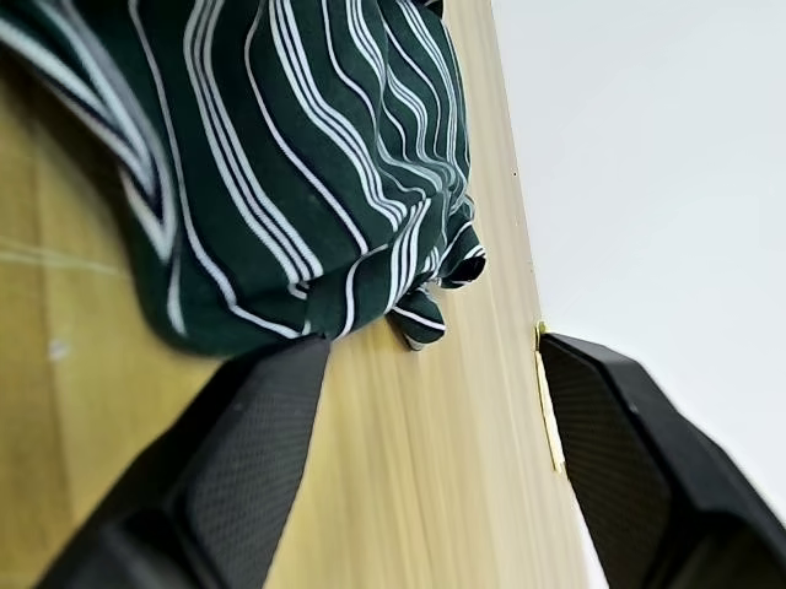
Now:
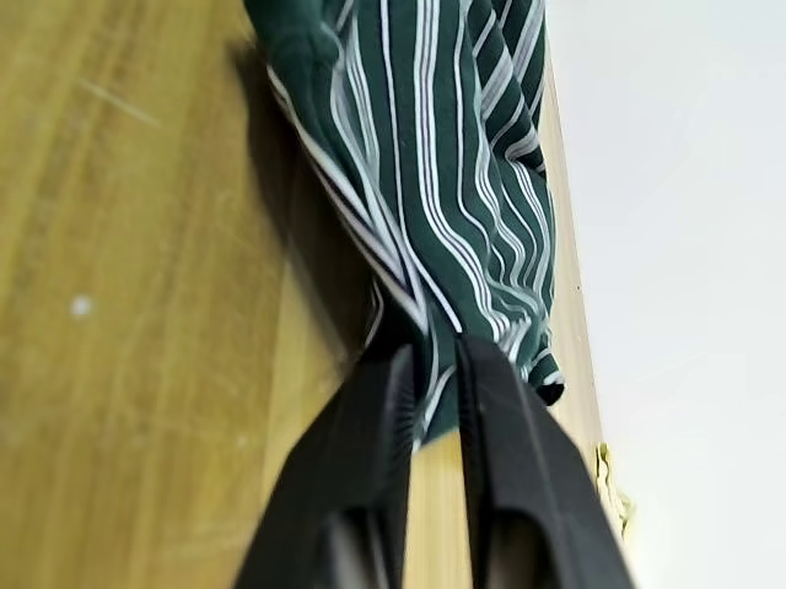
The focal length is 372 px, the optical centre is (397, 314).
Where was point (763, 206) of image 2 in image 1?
[663, 73]
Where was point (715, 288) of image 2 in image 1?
[617, 163]
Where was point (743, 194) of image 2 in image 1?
[645, 62]
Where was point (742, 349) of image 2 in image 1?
[639, 219]
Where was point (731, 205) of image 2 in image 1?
[634, 74]
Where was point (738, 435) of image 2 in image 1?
[635, 298]
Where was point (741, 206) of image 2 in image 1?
[643, 75]
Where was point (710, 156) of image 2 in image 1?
[615, 22]
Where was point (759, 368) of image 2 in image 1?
[654, 236]
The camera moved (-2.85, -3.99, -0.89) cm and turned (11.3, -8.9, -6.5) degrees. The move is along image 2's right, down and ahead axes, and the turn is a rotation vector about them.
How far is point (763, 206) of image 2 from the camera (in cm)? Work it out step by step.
In image 1: (663, 73)
Lens distortion: small
Without the rotation = (663, 73) rotated by (-11.3, 8.9, 6.5) degrees = (752, 177)
Disparity in y = 177 - 206 = -29 px
Pixels from centre = 177 - 314 = -137 px
Depth = (focal length * move down - pixels from centre * move ahead) / disparity = (372 * (-3.99) - (-137) * (-0.89)) / (-29) = (-1484.28 - 121.93) / (-29) = -1606.21 / (-29) = 55.4 cm
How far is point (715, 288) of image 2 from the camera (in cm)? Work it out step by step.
In image 1: (617, 163)
Lens distortion: small
Without the rotation = (617, 163) rotated by (-11.3, 8.9, 6.5) degrees = (701, 261)
Disparity in y = 261 - 288 = -27 px
Pixels from centre = 261 - 314 = -53 px
Depth = (focal length * move down - pixels from centre * move ahead) / disparity = (372 * (-3.99) - (-53) * (-0.89)) / (-27) = (-1484.28 - 47.17) / (-27) = -1531.45 / (-27) = 56.7 cm
